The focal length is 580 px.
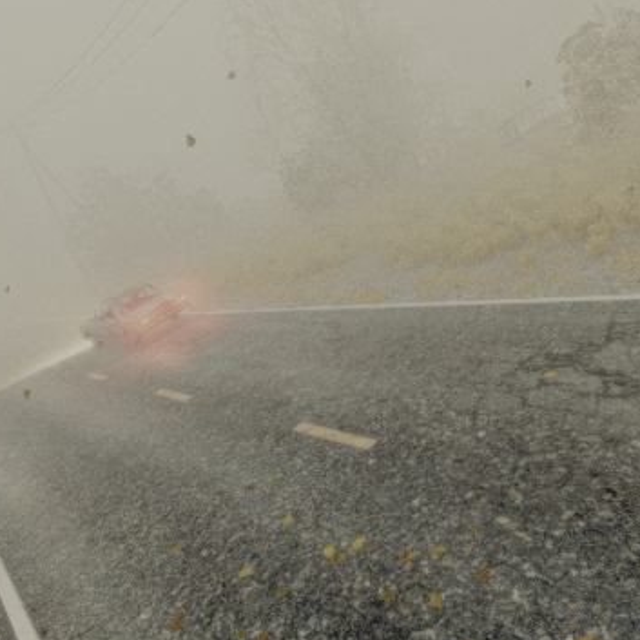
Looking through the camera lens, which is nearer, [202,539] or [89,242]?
[202,539]

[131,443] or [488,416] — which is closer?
[488,416]

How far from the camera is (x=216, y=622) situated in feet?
17.1

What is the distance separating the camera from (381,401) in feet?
24.4

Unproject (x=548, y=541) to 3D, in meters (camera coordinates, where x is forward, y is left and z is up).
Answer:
(4.38, -1.69, -1.62)

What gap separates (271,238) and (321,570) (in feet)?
68.5

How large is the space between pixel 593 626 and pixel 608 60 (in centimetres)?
1640

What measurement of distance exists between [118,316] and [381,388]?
11044mm

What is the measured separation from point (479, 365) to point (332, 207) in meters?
21.1

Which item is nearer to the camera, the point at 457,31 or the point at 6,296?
the point at 457,31

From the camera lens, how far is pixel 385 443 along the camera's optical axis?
21.3 feet

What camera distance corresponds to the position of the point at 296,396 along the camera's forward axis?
28.5 ft

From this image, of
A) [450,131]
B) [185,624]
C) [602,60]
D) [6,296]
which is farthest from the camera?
[6,296]

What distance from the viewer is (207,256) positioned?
1157 inches

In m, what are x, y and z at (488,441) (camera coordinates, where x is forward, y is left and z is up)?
(5.75, -1.65, -1.17)

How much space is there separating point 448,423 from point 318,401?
2350 mm

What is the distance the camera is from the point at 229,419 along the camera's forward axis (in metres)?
8.96

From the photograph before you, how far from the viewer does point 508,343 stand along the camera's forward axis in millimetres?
7485

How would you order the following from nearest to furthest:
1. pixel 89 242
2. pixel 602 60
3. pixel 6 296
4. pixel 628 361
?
pixel 628 361, pixel 602 60, pixel 89 242, pixel 6 296
